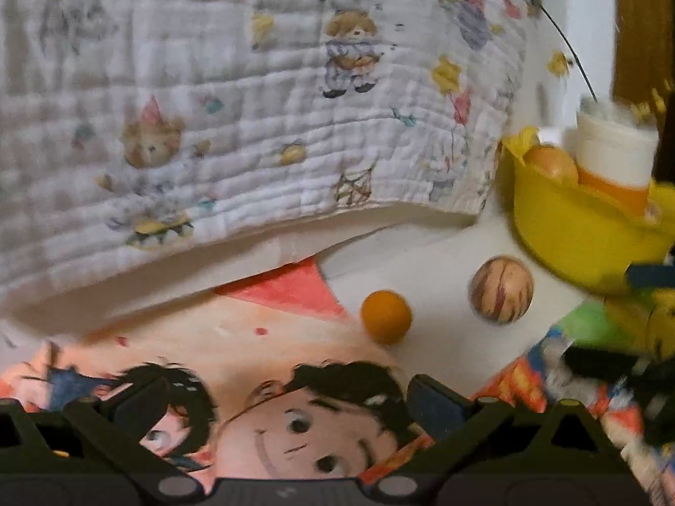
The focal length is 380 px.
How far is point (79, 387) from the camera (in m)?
0.211
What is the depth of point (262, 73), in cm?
17.1
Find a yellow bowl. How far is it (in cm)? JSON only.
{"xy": [578, 230], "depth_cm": 22.9}
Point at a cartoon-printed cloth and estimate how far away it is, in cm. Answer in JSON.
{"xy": [91, 107], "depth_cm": 13.5}
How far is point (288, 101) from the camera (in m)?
0.186
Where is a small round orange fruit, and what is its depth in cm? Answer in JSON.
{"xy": [386, 315], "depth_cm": 23.0}
